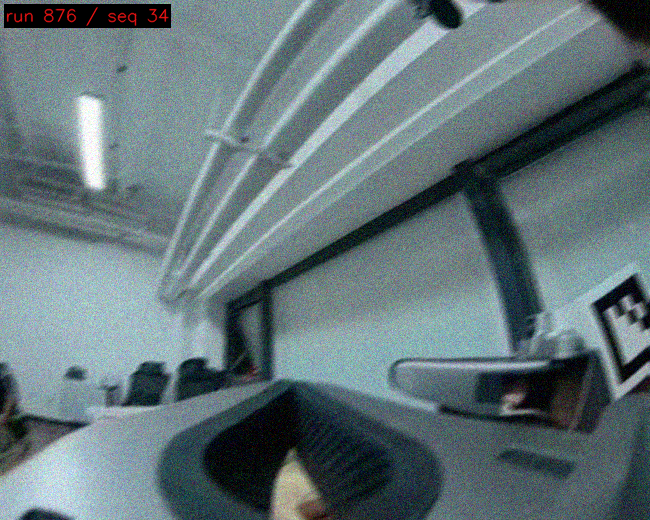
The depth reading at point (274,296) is 1.97 meters.
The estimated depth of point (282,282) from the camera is 1.91 meters.
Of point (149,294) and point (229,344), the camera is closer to point (229,344).
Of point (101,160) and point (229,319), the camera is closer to point (101,160).
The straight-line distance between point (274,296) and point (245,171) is 1.15 meters.
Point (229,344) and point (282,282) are 1.17 meters apart.
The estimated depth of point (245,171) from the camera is 1.14 meters.
